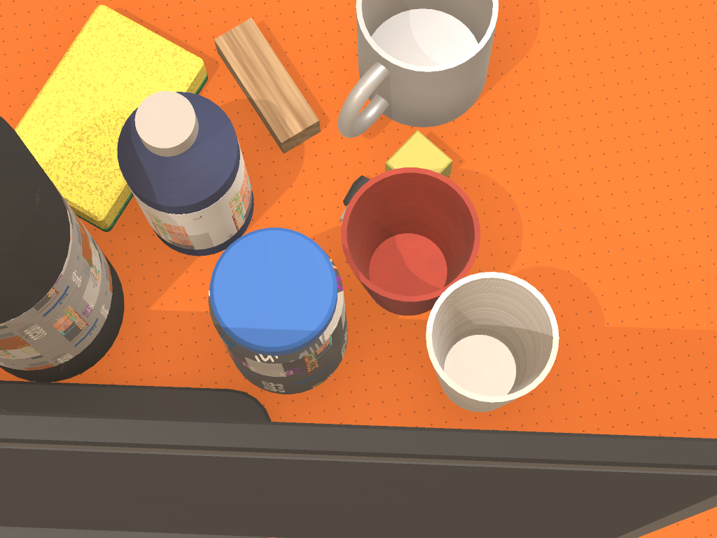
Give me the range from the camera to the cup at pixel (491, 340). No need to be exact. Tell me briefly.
The depth is 85 centimeters.
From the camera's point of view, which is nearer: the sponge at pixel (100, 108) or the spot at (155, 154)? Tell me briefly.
Looks like the spot at (155, 154).
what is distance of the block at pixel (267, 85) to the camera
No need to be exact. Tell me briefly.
88 centimeters, roughly.
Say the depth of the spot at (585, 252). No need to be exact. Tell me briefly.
I'd say 87 centimeters.
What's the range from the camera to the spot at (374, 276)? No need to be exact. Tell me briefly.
It's 86 centimeters away.
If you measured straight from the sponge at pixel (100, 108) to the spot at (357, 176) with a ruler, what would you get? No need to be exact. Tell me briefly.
16 centimeters
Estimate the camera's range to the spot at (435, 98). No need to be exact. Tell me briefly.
Depth: 84 centimeters.
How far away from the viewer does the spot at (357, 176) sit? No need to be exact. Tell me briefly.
Looks like 88 centimeters.
